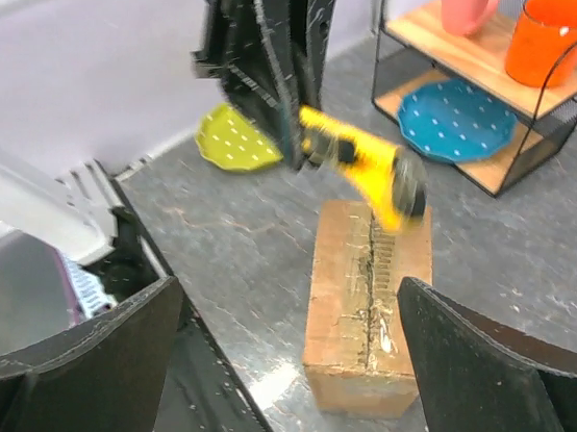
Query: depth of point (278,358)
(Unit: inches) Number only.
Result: 21.2
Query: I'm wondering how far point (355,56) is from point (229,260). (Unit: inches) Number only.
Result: 21.4
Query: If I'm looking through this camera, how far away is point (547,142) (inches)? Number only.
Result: 24.0
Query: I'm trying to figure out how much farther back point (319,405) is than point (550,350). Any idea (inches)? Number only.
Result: 14.4
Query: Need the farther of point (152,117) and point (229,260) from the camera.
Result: point (152,117)
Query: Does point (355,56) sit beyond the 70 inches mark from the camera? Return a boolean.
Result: False
